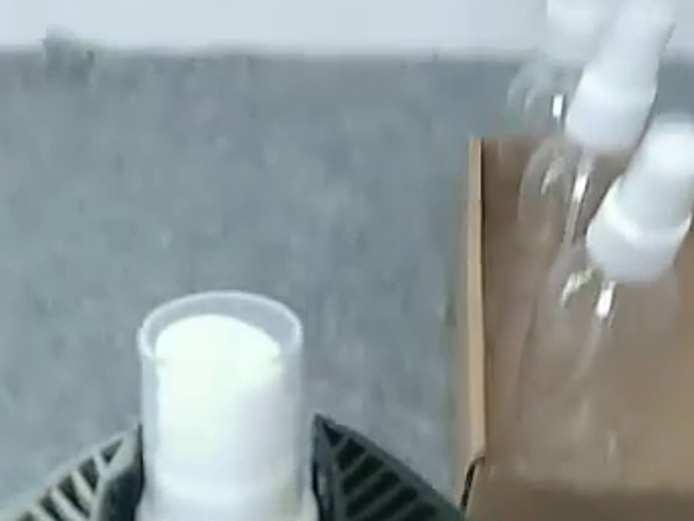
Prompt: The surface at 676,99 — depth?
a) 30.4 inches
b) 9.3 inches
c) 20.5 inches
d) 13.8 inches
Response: c)

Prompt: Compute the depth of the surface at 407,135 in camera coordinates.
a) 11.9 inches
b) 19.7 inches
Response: b)

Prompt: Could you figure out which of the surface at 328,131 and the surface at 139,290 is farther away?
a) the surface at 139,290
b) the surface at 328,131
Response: b)

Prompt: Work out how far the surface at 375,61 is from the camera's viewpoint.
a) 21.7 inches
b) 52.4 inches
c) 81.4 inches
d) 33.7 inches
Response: a)

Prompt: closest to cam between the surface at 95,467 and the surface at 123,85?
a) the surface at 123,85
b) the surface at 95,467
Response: b)

